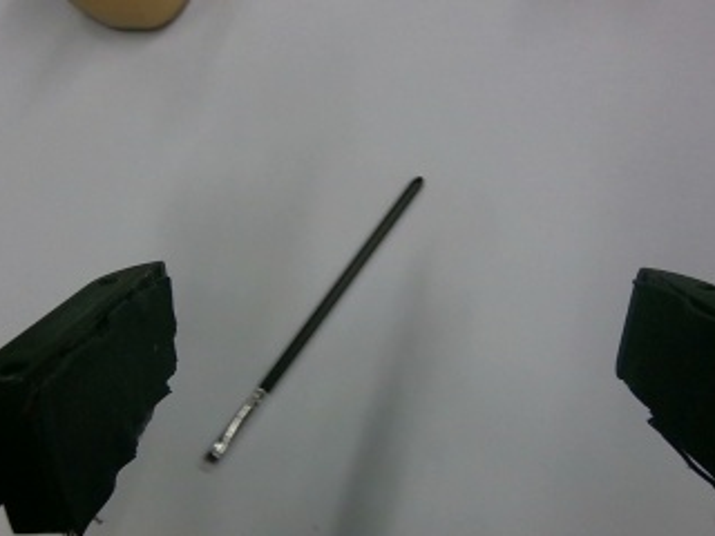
is the thin black brush at [327, 302] nearer to camera compared to the spot at pixel [713, 427]
(Y/N)

N

Is the spot at pixel [139, 85] or the spot at pixel [508, 336] the nearer one? Reply in plain English.

That would be the spot at pixel [508, 336].

What's the range from the camera to the spot at pixel [595, 291]? Reply in plain English.

That's 20.5 centimeters.

Say the depth of the spot at pixel [481, 434]. Reply in plain English.

Maybe 18.9 centimeters.

Q: distance between the thin black brush at [327, 302] and the spot at pixel [139, 85]? Reply in plain English.

approx 15.2 centimeters

